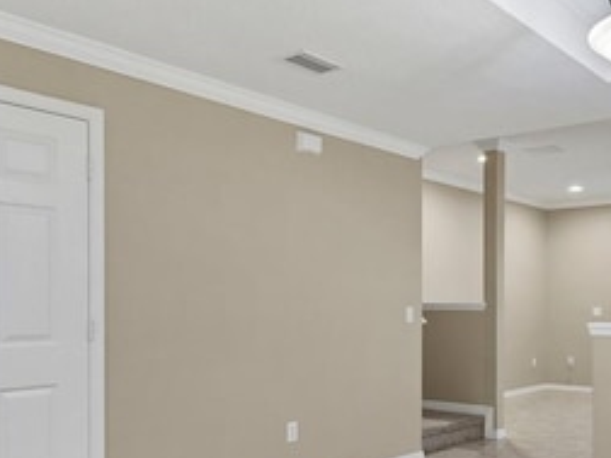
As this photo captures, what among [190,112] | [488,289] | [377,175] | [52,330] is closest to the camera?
[52,330]

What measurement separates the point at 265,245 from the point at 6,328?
5.03 feet

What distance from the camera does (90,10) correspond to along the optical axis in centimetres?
327

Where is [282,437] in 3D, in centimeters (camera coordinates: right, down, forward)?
(-13, 133, 430)

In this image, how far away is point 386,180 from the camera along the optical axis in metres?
5.14

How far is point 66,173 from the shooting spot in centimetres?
353

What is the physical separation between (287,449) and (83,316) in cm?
156

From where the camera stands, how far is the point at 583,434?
590 centimetres

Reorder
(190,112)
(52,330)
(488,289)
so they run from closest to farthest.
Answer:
(52,330)
(190,112)
(488,289)

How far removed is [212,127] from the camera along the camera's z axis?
4.14 meters

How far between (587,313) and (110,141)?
7.31 metres

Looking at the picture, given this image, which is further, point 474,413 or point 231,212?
point 474,413

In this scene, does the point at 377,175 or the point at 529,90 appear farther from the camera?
the point at 377,175

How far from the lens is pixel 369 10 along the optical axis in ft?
9.85

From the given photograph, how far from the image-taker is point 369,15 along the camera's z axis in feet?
10.00

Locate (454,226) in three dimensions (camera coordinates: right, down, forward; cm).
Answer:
(181, -2, 801)

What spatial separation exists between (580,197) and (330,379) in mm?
5613

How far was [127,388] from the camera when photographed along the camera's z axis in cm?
364

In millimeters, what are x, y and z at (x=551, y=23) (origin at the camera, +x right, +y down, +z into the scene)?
(1152, -948, 3128)

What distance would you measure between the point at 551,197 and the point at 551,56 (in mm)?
5881

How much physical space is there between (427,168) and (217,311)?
3929 mm

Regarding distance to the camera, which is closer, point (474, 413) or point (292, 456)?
point (292, 456)

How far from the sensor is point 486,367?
6.11m
